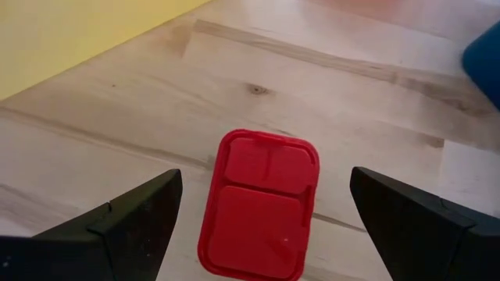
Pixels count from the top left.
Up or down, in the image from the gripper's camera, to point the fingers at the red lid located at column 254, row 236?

down

